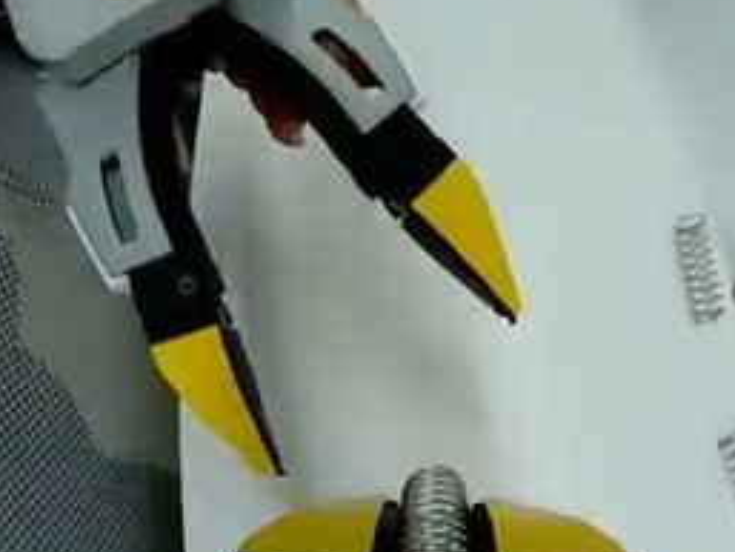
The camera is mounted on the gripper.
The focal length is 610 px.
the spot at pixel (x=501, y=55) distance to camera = 33 cm
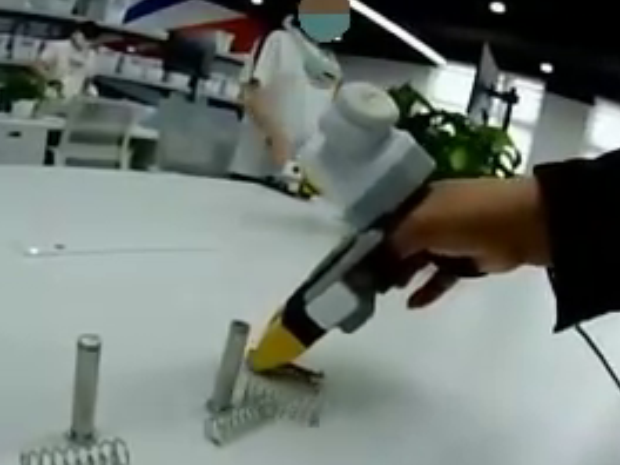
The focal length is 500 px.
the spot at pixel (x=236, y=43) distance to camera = 616 cm
